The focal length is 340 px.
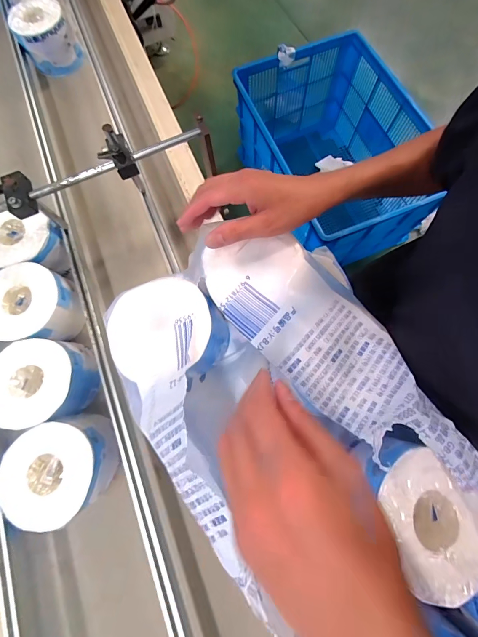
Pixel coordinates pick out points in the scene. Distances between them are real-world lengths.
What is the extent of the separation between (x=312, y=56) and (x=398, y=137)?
0.574 metres

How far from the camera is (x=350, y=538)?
20.8cm

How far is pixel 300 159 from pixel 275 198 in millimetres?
1810

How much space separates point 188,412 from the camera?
46.5 cm

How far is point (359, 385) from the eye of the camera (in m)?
0.347

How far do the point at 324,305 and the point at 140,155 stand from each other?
305mm

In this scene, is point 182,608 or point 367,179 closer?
point 367,179

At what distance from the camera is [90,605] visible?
0.533 metres

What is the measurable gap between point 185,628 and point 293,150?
1979mm

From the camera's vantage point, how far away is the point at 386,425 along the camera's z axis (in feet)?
1.012

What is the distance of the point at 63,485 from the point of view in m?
0.458

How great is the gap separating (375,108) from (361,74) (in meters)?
0.192

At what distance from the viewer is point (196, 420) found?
0.463 m

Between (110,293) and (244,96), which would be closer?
(110,293)

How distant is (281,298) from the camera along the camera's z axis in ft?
1.147

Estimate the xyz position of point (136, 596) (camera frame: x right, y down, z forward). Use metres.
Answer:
(-0.137, 0.357, 0.549)

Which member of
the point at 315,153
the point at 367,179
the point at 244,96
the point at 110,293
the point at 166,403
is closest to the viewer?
the point at 166,403

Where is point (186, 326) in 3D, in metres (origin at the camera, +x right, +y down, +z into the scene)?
(-0.053, 0.002, 0.354)

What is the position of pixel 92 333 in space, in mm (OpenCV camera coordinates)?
(-214, 13, 514)

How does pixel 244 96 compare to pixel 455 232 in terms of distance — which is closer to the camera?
pixel 455 232

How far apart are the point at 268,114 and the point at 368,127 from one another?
21.47 inches

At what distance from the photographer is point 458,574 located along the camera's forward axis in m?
0.344

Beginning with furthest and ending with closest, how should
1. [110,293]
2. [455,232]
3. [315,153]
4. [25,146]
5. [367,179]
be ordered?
1. [315,153]
2. [25,146]
3. [110,293]
4. [367,179]
5. [455,232]
